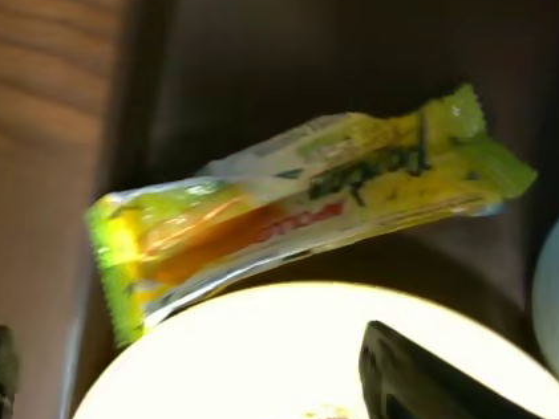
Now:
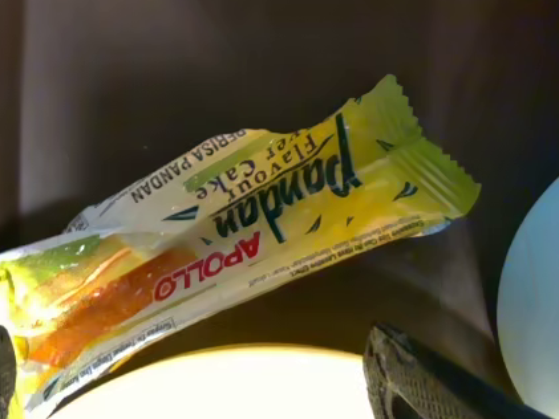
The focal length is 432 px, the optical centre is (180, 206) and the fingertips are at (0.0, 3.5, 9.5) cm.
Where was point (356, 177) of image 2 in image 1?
[429, 163]
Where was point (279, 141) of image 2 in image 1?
[374, 125]
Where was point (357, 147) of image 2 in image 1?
[433, 140]
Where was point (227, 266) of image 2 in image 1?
[315, 221]
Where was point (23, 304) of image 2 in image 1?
[149, 232]
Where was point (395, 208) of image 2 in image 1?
[460, 187]
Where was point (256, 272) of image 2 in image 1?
[339, 228]
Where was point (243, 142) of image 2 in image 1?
[348, 122]
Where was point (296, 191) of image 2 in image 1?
[379, 169]
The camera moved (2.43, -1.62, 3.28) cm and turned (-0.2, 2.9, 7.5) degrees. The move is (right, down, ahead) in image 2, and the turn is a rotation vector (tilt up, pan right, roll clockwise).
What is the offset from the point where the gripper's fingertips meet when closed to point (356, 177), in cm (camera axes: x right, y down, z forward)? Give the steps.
Same point in image 1: (429, 163)
Lens distortion: small
Corrected for the turn = (429, 163) rotated by (0.2, -2.9, -7.5) degrees = (393, 133)
Disparity in y = 133 - 177 = -44 px
Pixels from centre = 133 - 206 = -73 px
Depth = (focal length * move down - pixels from centre * move ahead) / disparity = (432 * (-1.62) - (-73) * 3.28) / (-44) = (-699.84 - (-239.44)) / (-44) = -460.4 / (-44) = 10.5 cm
Right of the camera = (x - centre x) * depth / focal length = (356 - 180) * 10.5 / 432 = 4.3 cm
Down from the camera = (y - centre y) * depth / focal length = (177 - 206) * 10.5 / 432 = -0.7 cm
Offset = (right, down, depth) - fingertips = (4.3, -0.7, 10.5) - (0.0, 3.5, 9.5) = (4.3, -4.2, 1.0) cm
Between the fingers? no
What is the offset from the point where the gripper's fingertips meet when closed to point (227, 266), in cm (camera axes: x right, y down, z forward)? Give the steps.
Same point in image 1: (315, 221)
Lens distortion: small
Corrected for the turn = (315, 221) rotated by (0.2, -2.9, -7.5) degrees = (292, 203)
Disparity in x = 292 - 227 = 65 px
Pixels from centre = 292 - 180 = 112 px
Depth = (focal length * move right - pixels from centre * move ahead) / disparity = (432 * 2.43 - 112 * 3.28) / 65 = (1049.76 - 367.36) / 65 = 682.4 / 65 = 10.5 cm
Right of the camera = (x - centre x) * depth / focal length = (227 - 180) * 10.5 / 432 = 1.1 cm
Down from the camera = (y - centre y) * depth / focal length = (266 - 206) * 10.5 / 432 = 1.5 cm
Offset = (right, down, depth) - fingertips = (1.1, 1.5, 10.5) - (0.0, 3.5, 9.5) = (1.1, -2.0, 1.0) cm
Between the fingers? no
